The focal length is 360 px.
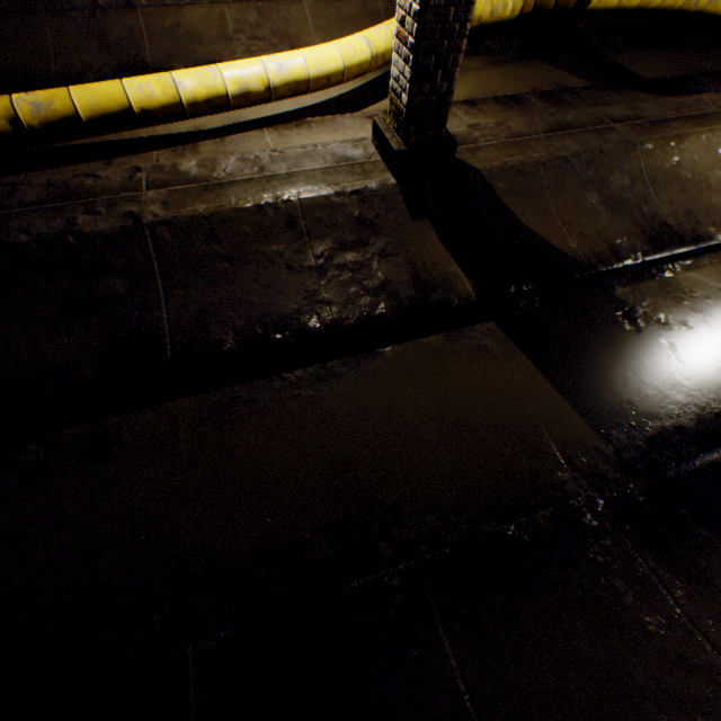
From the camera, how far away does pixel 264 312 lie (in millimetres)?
2936

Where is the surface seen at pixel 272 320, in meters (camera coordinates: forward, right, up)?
(2.90, -0.71, 0.32)

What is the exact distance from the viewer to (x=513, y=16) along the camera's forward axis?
601 centimetres

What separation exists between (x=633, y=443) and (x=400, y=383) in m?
1.75

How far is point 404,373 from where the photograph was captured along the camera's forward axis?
9.39 ft

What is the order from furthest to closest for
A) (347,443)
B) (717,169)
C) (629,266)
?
(717,169), (629,266), (347,443)

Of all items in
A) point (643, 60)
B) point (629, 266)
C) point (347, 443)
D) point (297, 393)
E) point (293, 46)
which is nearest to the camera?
point (347, 443)

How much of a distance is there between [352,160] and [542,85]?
4.37 metres

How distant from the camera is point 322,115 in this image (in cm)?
491

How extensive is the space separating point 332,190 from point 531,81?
4.83 metres

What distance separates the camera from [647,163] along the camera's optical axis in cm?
394

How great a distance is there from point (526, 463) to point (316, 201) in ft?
9.00

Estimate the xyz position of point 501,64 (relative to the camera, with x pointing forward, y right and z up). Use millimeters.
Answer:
(6023, 2362, 4941)

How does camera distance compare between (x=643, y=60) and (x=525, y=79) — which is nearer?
(x=525, y=79)

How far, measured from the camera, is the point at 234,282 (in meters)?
3.02

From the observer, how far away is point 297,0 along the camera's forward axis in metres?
5.83

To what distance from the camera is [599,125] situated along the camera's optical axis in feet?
13.5

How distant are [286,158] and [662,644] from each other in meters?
4.43

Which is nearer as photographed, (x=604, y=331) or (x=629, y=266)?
(x=604, y=331)

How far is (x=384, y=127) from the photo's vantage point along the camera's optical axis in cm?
343

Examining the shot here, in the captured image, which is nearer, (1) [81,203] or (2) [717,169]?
(1) [81,203]

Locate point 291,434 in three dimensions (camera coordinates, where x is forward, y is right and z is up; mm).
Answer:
(2564, -493, -525)

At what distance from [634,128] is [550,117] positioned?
3.11ft
